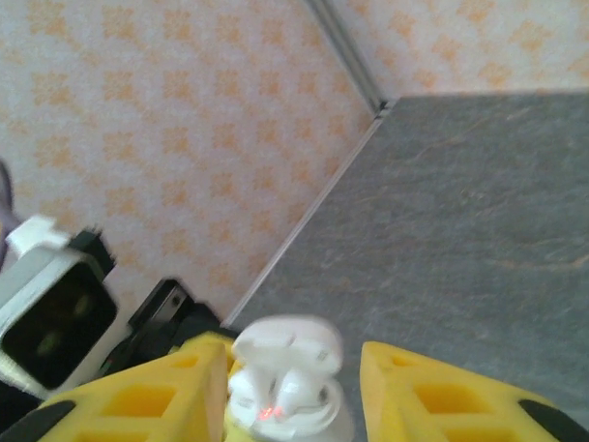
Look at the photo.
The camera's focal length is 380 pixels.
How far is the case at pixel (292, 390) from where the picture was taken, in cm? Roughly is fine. 13cm.
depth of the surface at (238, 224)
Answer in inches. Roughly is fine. 31in.
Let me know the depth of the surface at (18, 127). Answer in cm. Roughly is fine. 54cm.
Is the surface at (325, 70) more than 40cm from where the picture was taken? Yes.
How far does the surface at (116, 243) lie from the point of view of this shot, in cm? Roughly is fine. 65cm.
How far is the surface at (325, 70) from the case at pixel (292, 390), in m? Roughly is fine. 0.79m.
